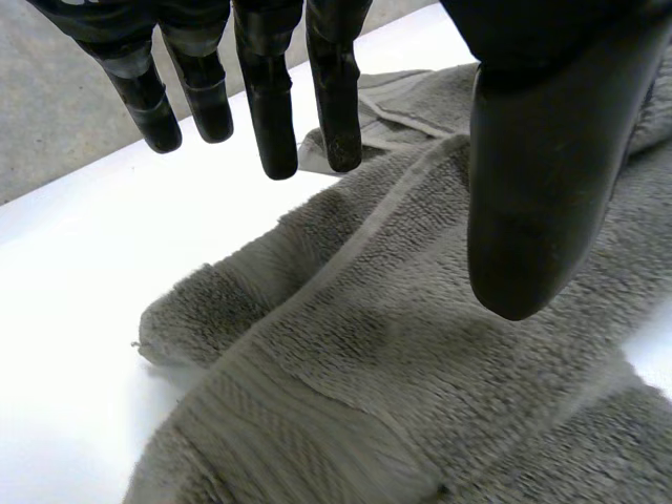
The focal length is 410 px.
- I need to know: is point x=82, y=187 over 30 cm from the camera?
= yes
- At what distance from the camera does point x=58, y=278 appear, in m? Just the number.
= 0.375
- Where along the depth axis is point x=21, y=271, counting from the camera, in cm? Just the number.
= 38.4
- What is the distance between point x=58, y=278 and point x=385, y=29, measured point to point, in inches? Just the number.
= 28.1
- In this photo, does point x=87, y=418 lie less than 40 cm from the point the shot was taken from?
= yes
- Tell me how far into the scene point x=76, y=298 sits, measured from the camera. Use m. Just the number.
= 0.354
